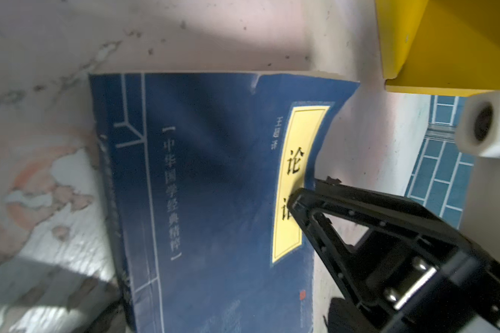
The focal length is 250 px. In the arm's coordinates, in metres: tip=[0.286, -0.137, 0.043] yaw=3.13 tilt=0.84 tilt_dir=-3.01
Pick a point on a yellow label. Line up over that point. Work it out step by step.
Yellow label: pixel (305, 118)
Going straight down, the gripper lands at: (188, 281)
Offset right in the image ≈ 0.068 m
Offset up in the image ≈ 0.057 m
Image right, in the arm's axes = (cos(yaw), sin(yaw)) = (cos(3.13), sin(3.13)) = (-1.000, 0.012)
Image up, in the arm's axes = (-sin(yaw), cos(yaw)) = (-0.012, -1.000)
Move = offset right * image right + offset up * image up = 0.068 * (-1.000, 0.012) + 0.057 * (-0.012, -1.000) = (-0.069, -0.056) m
Goal = tip + move = (0.286, -0.137) + (-0.069, -0.056) = (0.217, -0.193) m
Length of the move = sqrt((-0.069)^2 + (-0.056)^2) = 0.089 m
Lined up before the move (within 0.02 m)? 0.089 >= 0.02, so no
